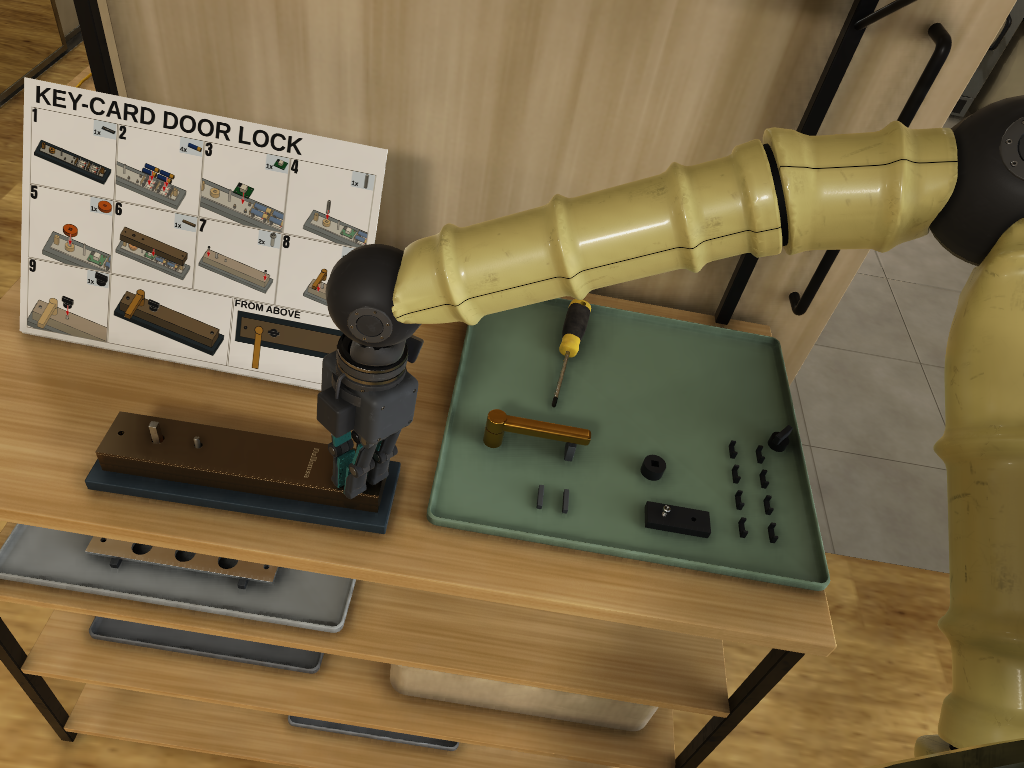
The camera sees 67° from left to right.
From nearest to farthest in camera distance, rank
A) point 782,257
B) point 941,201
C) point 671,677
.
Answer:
point 941,201, point 671,677, point 782,257

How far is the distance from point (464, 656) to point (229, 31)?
85.8 cm

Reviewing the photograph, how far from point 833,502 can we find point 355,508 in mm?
1573

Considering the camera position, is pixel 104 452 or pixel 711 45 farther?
pixel 711 45

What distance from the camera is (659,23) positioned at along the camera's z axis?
2.995 feet

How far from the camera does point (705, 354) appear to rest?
1118mm

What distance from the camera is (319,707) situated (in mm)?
1175

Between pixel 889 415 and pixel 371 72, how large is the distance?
1.91 meters

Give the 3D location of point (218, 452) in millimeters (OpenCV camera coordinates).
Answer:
(-313, 73, 820)

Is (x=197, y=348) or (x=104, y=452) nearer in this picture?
(x=104, y=452)

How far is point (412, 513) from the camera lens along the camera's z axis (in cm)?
86.2

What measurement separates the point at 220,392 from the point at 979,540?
2.631 ft

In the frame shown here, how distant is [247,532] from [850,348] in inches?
85.71

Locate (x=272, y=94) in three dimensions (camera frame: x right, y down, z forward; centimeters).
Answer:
(-31.9, -38.6, 102.5)

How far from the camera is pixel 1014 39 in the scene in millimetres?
3728

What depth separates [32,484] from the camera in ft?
2.68

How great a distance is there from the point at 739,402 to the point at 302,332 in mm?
589

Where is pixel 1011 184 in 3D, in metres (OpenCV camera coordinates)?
(0.314, -0.125, 0.483)

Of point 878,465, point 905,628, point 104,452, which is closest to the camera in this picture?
point 104,452

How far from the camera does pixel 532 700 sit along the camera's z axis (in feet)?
3.83

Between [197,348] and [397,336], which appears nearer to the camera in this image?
[397,336]

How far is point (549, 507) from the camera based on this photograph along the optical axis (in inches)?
35.05

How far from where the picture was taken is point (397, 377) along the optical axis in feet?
2.28
